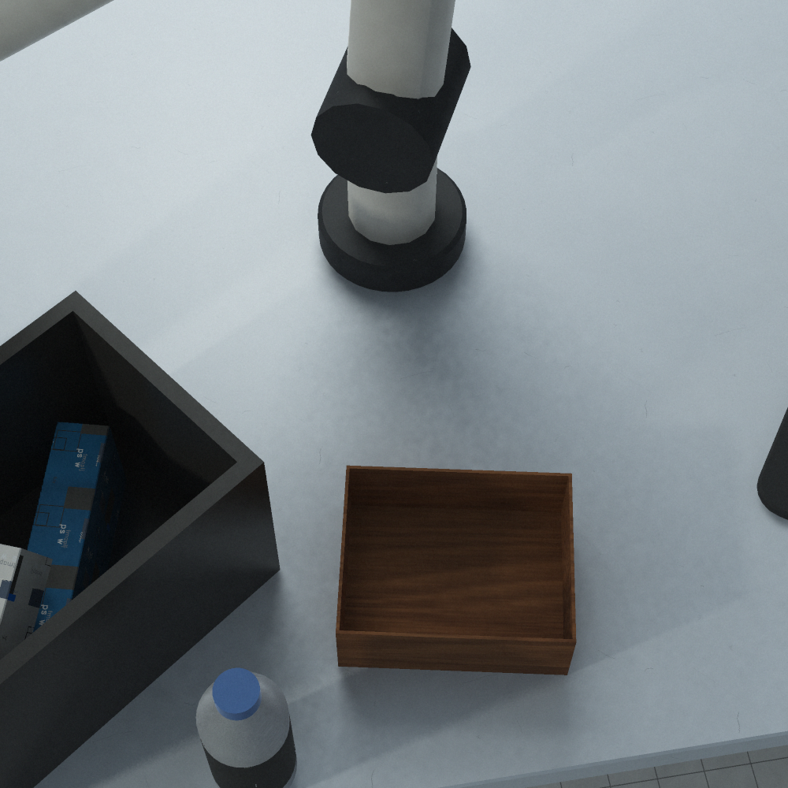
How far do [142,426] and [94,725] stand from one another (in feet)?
0.727

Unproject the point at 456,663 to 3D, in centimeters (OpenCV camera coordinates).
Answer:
(4.6, 19.7, 109.0)

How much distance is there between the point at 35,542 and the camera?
1058 mm

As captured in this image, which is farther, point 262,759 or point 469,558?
point 469,558

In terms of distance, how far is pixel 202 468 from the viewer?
1076mm

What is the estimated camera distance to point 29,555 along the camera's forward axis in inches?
39.13

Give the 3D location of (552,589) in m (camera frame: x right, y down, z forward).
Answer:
(0.120, 0.149, 1.133)

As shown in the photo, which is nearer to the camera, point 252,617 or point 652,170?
point 252,617

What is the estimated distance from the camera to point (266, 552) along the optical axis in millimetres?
1103

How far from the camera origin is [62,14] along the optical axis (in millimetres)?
947

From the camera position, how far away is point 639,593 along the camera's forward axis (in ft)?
3.721

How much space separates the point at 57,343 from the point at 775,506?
561 mm

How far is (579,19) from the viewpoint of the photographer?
1453mm

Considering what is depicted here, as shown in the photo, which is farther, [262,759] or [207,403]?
[207,403]

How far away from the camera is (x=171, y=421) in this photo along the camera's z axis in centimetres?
105.8

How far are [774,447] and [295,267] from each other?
430 millimetres

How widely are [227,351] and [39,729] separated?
373mm

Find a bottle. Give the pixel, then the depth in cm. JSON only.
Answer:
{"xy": [247, 731], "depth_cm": 95.0}
